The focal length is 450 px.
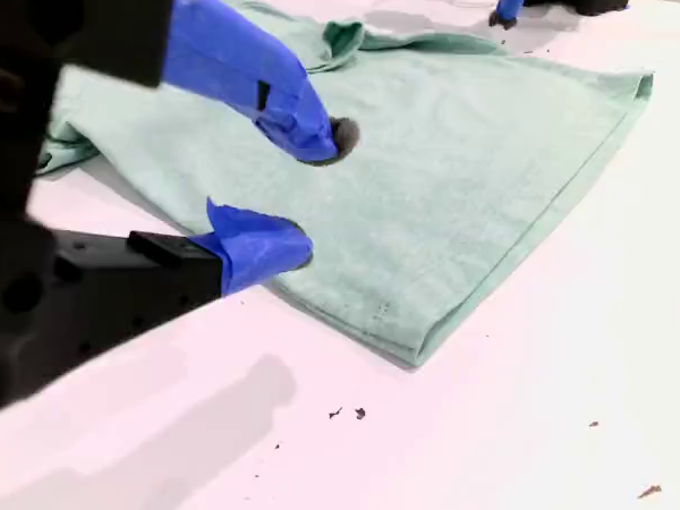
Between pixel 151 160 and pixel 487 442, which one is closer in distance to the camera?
pixel 487 442

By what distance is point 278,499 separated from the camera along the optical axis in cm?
17.1

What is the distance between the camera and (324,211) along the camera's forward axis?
279 mm

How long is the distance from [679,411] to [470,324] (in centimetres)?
9.4

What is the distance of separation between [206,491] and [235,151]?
8.77 inches

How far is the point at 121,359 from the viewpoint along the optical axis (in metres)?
0.216

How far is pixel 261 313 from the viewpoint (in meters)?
0.232

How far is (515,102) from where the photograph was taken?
355 millimetres

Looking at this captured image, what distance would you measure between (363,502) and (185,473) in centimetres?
7.3

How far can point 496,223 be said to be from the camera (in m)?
0.269

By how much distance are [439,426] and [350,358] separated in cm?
5.0

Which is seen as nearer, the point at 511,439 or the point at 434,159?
the point at 511,439

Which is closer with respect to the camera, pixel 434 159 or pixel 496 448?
pixel 496 448

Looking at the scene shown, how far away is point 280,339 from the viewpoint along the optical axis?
222 mm

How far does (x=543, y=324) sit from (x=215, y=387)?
0.163m

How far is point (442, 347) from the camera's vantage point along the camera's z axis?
0.706 ft

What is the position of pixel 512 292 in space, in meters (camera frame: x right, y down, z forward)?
(0.092, 0.020, 0.237)

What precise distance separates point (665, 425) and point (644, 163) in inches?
7.85

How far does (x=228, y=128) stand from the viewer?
33.3 cm

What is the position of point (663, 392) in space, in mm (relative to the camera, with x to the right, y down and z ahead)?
(145, 62, 198)

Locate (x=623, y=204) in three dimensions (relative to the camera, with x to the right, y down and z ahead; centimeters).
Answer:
(18.1, -3.2, 28.4)
